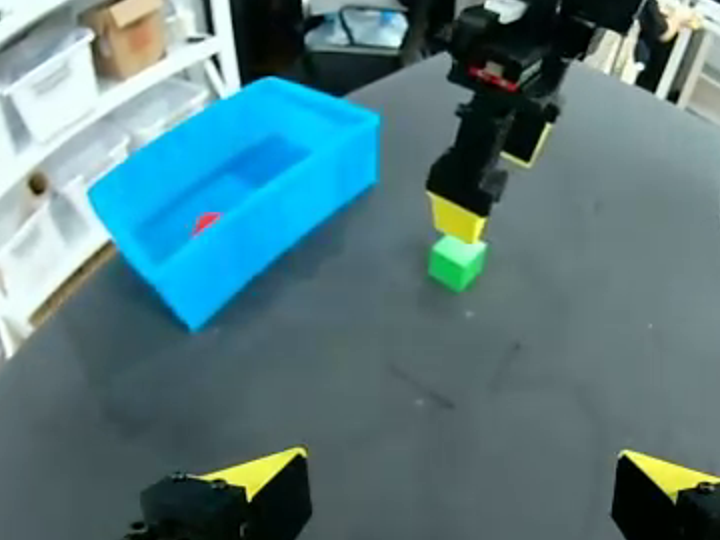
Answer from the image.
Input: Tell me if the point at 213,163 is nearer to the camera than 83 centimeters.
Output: yes
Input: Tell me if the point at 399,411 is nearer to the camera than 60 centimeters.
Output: yes
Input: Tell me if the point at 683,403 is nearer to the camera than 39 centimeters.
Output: yes
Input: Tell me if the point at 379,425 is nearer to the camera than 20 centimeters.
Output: no
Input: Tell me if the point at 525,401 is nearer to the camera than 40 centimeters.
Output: yes
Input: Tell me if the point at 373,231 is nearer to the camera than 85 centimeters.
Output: yes
